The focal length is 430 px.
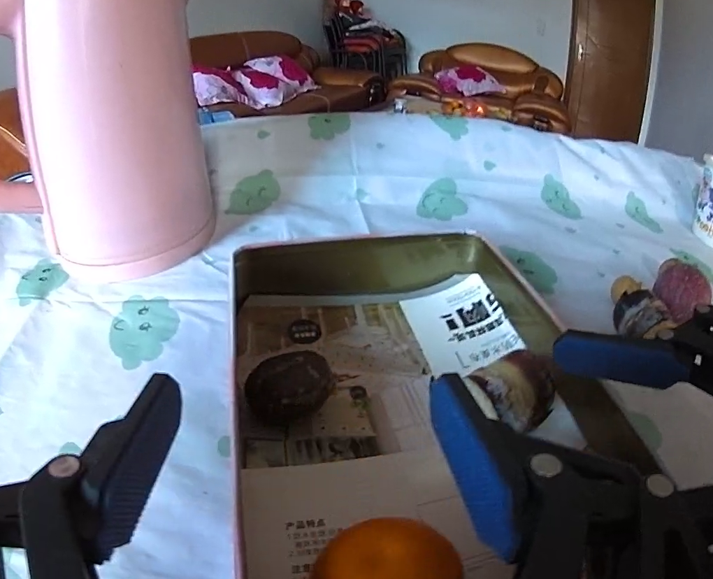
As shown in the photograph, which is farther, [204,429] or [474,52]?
[474,52]

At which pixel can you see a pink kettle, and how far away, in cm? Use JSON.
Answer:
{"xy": [114, 114], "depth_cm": 21.9}

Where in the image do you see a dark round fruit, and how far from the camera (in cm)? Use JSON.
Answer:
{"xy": [290, 387], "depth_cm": 17.6}

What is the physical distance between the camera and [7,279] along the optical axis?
0.251 metres

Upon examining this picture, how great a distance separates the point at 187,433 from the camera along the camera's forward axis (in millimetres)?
177

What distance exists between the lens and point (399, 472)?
170mm

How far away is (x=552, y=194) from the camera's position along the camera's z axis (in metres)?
0.428

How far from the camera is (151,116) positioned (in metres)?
0.238

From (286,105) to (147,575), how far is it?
266.1cm

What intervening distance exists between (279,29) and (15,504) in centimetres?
412.5

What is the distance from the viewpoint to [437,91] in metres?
3.119

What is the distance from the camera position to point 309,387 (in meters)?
0.177

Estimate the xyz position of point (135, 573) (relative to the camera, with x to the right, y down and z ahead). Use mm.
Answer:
(-78, 109, 118)

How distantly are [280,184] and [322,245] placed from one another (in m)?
0.168

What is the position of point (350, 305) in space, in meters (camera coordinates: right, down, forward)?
(-0.004, 0.010, 0.259)

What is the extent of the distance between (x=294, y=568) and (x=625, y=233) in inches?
16.59

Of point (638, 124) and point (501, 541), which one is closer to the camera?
point (501, 541)

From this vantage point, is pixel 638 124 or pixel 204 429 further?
pixel 638 124

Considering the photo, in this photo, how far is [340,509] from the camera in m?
0.153
